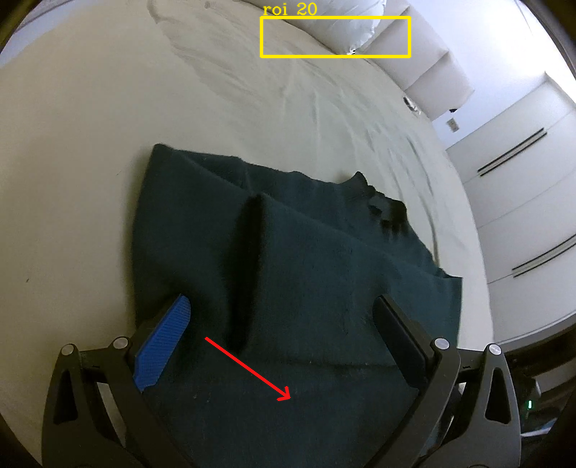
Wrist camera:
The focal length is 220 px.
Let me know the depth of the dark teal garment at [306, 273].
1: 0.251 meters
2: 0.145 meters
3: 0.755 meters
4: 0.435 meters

2

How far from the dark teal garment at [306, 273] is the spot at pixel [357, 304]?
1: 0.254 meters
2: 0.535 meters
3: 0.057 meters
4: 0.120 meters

3

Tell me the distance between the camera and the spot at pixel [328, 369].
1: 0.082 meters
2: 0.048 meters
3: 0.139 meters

3

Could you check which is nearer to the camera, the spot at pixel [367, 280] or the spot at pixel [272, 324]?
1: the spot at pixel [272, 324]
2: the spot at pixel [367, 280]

1

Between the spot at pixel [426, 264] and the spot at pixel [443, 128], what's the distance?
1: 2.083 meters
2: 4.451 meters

1

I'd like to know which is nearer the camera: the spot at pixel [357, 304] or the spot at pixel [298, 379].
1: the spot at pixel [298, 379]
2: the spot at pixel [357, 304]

1

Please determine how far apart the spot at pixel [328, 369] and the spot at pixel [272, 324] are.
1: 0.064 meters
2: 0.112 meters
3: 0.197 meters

1

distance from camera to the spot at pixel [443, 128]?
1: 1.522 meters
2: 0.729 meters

1

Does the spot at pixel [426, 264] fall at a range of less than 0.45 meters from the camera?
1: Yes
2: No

1

